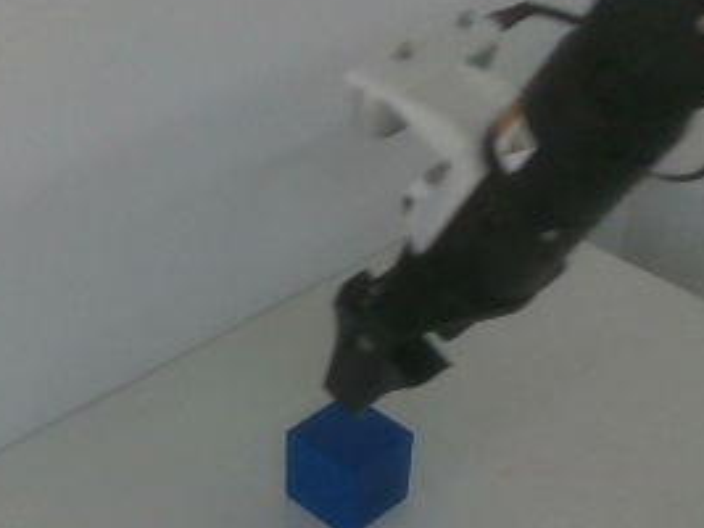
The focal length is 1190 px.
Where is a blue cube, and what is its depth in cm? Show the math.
Pixel: (349, 447)
Opposite edges: (287, 465), (408, 478)
Size in pixels = √((408 - 287)² + (478 - 465)²) = 122 px
Actual size ≈ 6.9 cm
Distance from the camera = focal length · actual size / size in pixels = 1190 · 6.9 / 122 = 67.3 cm
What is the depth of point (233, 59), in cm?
68.9
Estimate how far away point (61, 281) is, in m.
0.695
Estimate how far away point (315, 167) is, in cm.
78.1
